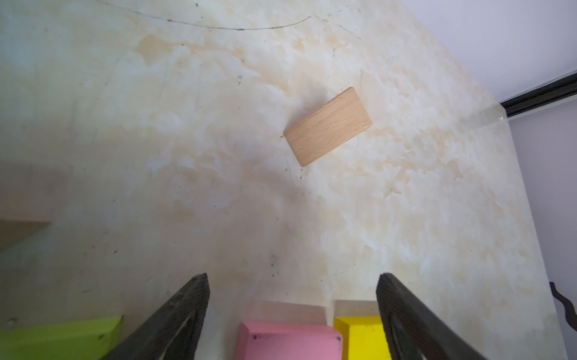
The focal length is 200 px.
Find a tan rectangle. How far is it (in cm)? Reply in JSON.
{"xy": [327, 126], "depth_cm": 14.3}
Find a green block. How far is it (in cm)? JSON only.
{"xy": [59, 336], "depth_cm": 7.0}
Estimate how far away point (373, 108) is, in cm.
21.2
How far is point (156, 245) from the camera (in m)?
0.098
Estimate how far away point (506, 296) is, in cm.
27.4
